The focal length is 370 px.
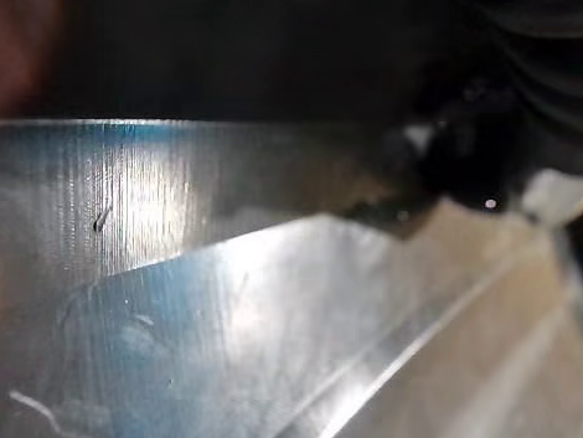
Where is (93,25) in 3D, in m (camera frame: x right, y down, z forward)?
(-0.042, -0.041, 0.084)

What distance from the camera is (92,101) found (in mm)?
95

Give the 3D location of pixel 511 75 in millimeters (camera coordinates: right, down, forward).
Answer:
(56, -36, 94)

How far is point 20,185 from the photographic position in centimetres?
10.7

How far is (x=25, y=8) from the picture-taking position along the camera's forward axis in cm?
7.1

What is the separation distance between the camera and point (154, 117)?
0.362 ft

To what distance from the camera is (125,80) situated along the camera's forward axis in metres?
0.101

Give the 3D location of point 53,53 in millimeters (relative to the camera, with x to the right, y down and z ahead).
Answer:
(-47, -32, 78)

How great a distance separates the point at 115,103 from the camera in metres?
0.100

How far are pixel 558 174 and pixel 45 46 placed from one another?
0.466 ft

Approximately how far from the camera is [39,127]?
0.093 meters

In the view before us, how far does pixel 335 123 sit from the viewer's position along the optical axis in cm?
14.2

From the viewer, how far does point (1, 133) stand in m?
0.086
